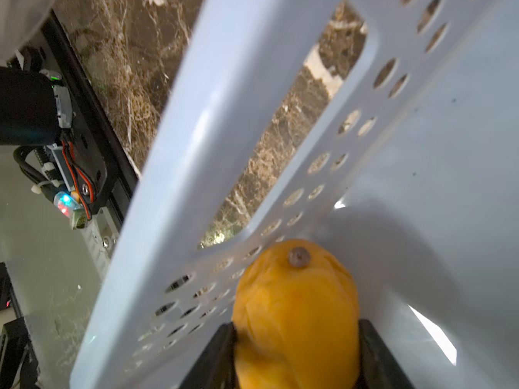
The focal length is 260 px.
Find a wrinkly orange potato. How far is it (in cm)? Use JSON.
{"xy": [297, 361], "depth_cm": 7.7}
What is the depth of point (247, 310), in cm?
8.6
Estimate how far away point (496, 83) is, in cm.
8.4
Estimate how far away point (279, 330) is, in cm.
7.8
